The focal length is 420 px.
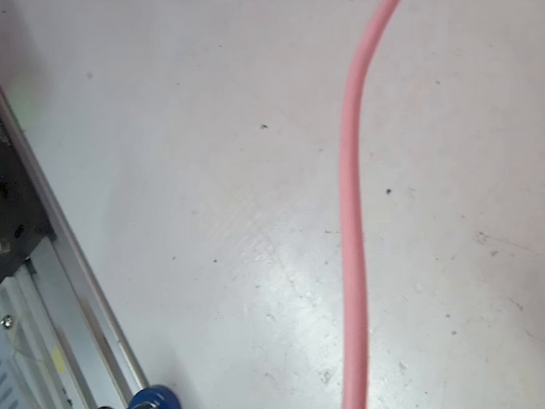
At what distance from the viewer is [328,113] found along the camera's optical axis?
231 mm

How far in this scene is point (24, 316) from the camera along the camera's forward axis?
0.329 metres

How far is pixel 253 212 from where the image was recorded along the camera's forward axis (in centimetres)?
24.7

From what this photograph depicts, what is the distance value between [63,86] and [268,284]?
0.728ft

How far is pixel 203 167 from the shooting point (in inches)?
10.66

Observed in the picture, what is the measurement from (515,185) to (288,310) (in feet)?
0.421

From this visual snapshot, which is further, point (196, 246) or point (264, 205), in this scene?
point (196, 246)

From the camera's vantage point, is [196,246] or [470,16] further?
[196,246]

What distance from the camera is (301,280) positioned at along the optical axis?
0.736 feet

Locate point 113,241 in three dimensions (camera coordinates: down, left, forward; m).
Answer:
(0.025, 0.101, 0.301)

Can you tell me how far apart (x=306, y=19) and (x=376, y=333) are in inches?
6.54

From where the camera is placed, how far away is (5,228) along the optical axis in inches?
13.51

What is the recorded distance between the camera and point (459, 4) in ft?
0.666

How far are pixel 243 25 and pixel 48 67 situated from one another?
17.3 cm

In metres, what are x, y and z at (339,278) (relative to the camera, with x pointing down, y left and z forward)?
(0.036, -0.035, 0.213)

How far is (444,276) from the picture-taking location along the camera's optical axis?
0.608ft

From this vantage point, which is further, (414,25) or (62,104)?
(62,104)

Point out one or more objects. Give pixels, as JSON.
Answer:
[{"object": "pink cable", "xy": [354, 208]}]
